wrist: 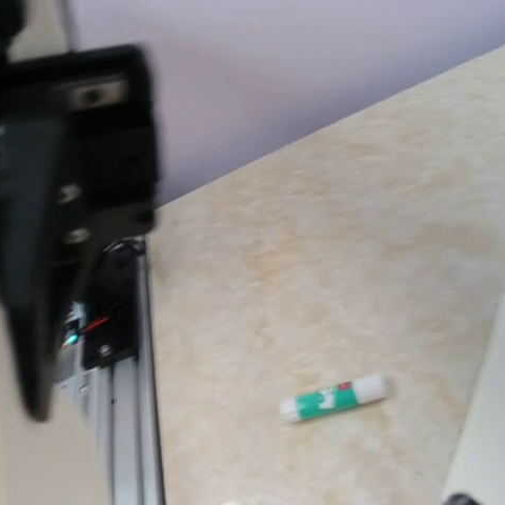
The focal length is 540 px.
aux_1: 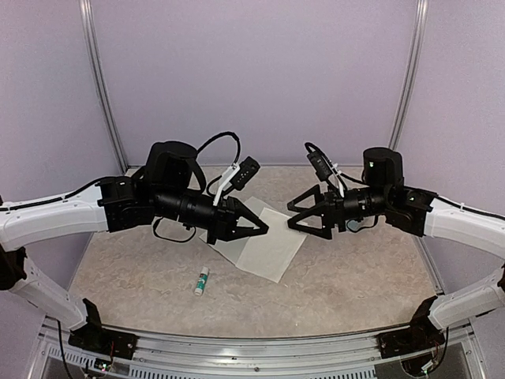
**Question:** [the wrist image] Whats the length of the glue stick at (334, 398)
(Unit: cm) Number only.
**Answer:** 8.9

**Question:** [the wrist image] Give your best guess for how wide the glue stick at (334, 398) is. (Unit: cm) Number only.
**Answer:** 2.0

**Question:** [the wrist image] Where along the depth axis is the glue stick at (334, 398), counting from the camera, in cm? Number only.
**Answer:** 39.7

